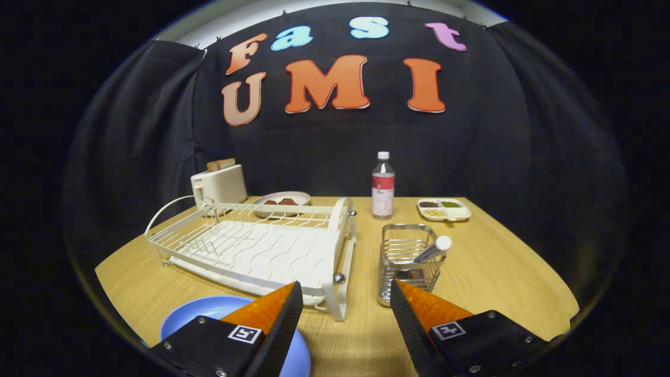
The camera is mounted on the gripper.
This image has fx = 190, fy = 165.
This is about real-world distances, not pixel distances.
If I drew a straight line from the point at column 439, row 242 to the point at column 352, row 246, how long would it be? 23.7 centimeters
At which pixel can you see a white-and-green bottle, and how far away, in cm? not in this picture
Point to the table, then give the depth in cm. column 492, row 281, 20.8 centimeters
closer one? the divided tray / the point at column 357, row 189 the divided tray
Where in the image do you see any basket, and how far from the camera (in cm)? column 408, row 263, 18.4 centimeters
